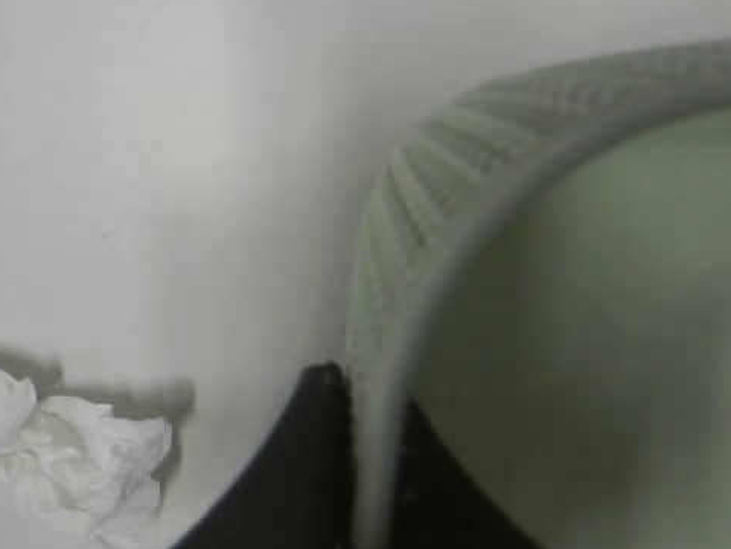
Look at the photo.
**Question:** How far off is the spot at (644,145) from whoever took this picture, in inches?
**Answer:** 6.4in.

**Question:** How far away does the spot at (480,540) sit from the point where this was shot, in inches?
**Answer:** 3.0in.

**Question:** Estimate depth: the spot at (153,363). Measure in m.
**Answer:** 0.227m.

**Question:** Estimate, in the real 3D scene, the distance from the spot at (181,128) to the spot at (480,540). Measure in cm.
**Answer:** 16.5cm.

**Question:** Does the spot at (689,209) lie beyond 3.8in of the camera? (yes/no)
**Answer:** Yes.

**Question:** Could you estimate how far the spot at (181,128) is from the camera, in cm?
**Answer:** 21.2cm.

